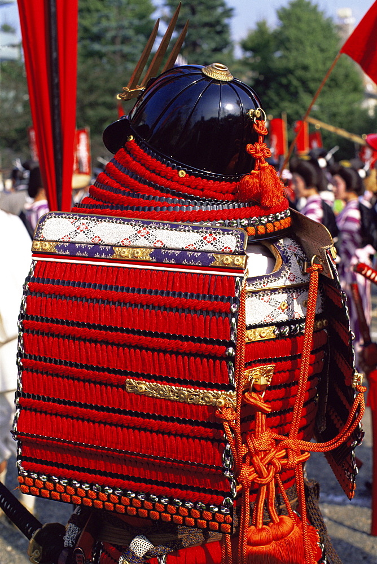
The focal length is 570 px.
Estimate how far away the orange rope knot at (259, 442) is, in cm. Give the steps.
Endpoints: (248, 450), (274, 440)
True size ≈ 7.1 cm
Size in the image = √((274 − 248)² + (450 − 440)²) = 28 px
Depth = focal length × true size / size in the image = 570 × 7.1 / 28 = 144.5 cm
